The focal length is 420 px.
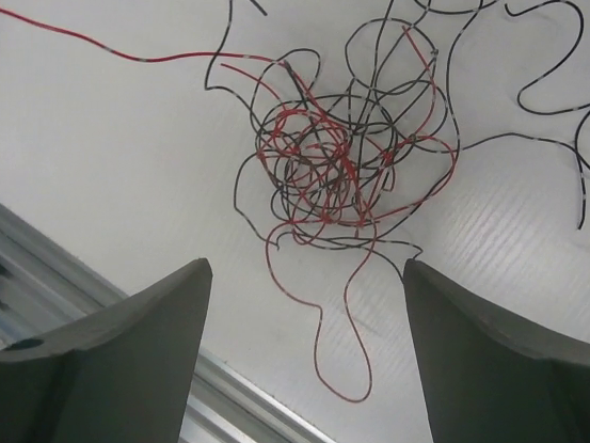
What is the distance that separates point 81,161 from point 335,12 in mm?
227

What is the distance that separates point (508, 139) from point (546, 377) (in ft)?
0.770

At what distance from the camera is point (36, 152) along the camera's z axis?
1.140 feet

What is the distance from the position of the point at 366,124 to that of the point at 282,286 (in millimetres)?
130

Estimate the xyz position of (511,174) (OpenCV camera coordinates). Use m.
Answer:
(0.139, -0.030, 0.262)

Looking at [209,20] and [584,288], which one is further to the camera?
[209,20]

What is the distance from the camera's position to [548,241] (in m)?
0.261

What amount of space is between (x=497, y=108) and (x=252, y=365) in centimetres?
25.1

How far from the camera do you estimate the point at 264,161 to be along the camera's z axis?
0.985 feet

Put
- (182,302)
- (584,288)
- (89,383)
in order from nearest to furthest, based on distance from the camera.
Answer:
1. (89,383)
2. (182,302)
3. (584,288)

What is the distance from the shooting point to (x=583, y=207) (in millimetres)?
250

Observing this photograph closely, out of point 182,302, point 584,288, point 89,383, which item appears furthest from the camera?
point 584,288

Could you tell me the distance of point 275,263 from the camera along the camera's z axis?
0.307 m

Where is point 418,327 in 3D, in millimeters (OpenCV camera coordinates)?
(40, 34, 133)

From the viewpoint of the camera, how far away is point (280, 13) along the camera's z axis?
0.286m

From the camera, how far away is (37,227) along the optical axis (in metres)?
0.357

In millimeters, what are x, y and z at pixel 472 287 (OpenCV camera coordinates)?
(119, 44, 274)

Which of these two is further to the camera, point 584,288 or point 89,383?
point 584,288

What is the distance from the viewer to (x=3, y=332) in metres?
0.381

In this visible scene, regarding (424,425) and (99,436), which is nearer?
(99,436)

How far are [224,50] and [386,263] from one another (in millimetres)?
189

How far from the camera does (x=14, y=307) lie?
1.232 feet

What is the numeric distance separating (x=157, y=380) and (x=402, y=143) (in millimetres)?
223
